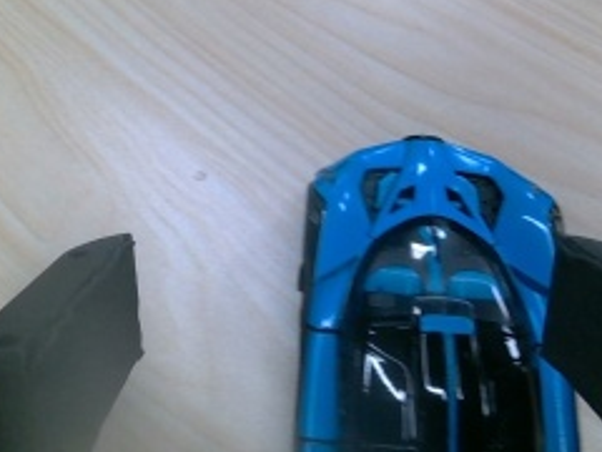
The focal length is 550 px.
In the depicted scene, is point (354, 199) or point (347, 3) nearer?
point (354, 199)

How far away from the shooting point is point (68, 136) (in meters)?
0.18

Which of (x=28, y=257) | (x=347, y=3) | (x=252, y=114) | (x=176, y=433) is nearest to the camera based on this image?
(x=176, y=433)

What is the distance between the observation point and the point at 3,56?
0.20 meters

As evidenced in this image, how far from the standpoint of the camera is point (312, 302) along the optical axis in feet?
0.44

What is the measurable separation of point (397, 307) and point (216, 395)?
0.06 meters

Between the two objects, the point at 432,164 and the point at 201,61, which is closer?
the point at 432,164

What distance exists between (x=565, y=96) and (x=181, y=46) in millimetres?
136

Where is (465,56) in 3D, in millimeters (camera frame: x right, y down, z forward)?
(58, -60, 194)

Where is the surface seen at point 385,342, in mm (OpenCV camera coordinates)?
(19, 26, 123)

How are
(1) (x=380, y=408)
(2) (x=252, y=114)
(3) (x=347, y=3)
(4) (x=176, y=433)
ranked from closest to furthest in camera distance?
(1) (x=380, y=408), (4) (x=176, y=433), (2) (x=252, y=114), (3) (x=347, y=3)

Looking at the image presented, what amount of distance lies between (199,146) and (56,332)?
127mm

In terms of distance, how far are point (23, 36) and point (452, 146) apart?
16.4 cm

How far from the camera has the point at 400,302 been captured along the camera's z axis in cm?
12.9

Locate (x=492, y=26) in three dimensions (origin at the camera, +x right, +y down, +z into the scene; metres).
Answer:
(0.070, -0.073, 0.200)

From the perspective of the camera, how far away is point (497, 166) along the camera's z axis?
0.15 m

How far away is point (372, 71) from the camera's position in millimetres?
193

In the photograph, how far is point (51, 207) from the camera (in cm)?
17.4

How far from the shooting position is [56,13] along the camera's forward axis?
0.21 meters

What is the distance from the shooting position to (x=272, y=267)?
0.16 meters

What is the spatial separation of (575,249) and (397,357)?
0.05 meters

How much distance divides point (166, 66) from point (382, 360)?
13.3 centimetres
